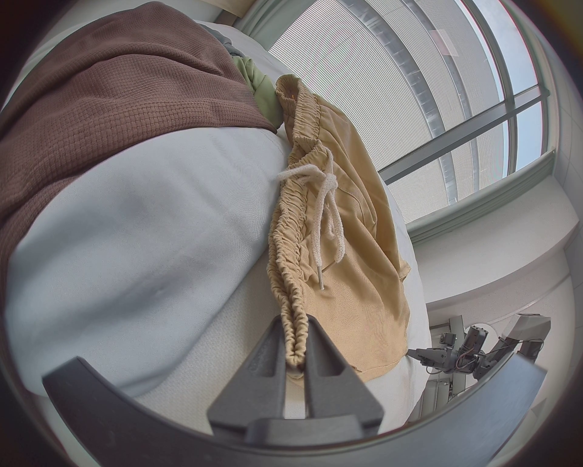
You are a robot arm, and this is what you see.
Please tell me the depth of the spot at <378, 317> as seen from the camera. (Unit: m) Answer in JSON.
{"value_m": 0.205}
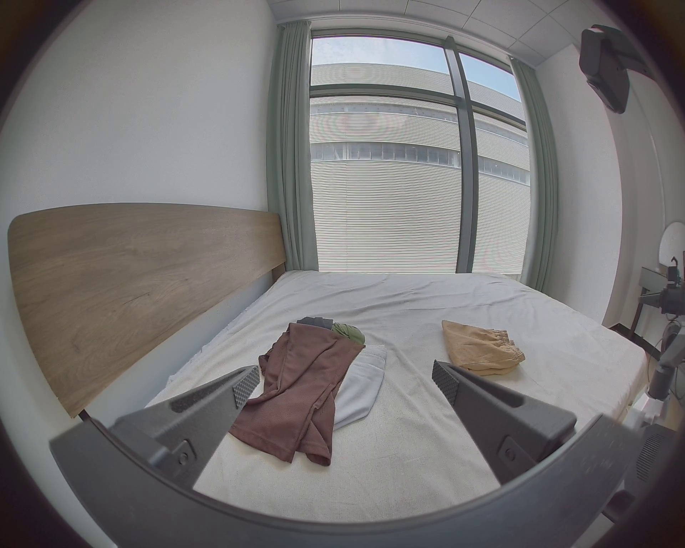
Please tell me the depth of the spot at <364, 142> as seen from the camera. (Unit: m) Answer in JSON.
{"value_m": 1.342}
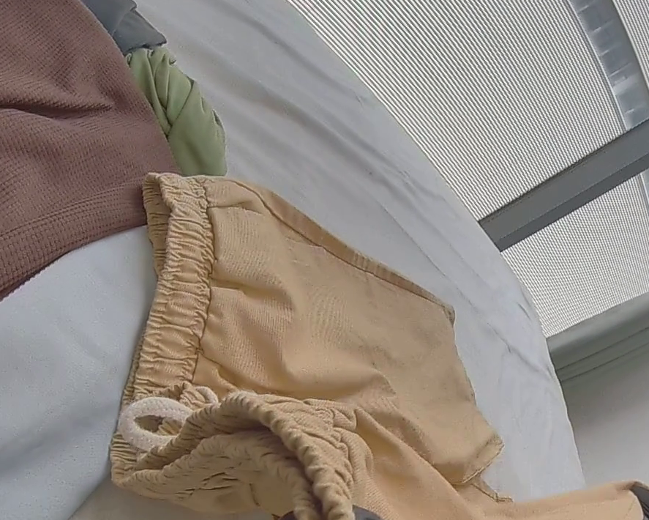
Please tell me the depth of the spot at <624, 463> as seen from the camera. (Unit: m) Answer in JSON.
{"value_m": 1.405}
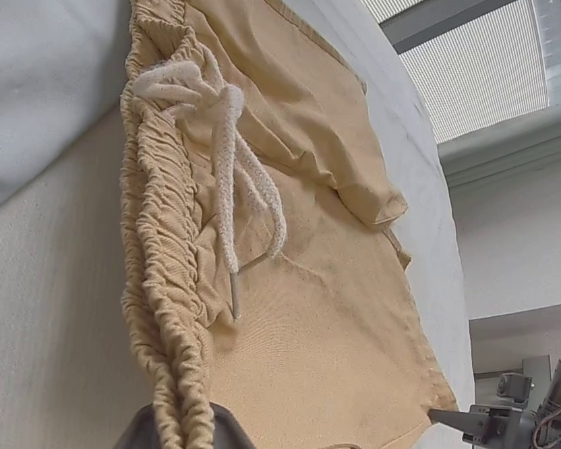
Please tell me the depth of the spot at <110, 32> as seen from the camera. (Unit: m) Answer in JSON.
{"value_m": 0.149}
